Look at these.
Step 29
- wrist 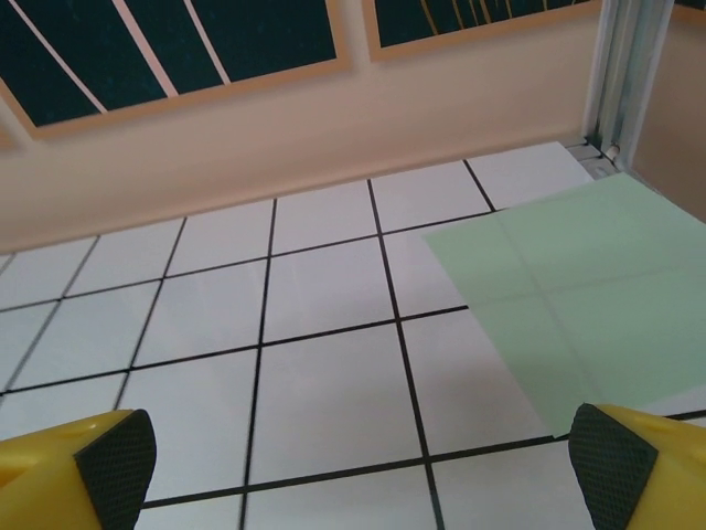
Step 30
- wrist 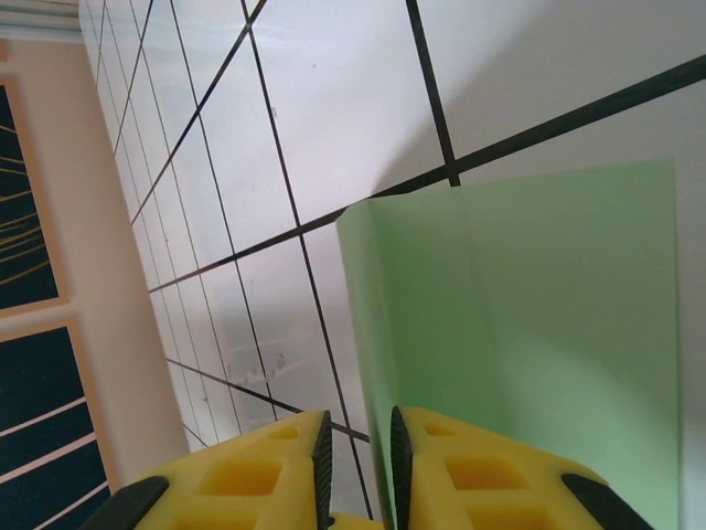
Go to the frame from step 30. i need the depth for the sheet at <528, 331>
It's 110 mm away.

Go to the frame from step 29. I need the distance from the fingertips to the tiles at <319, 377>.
Looks like 194 mm.

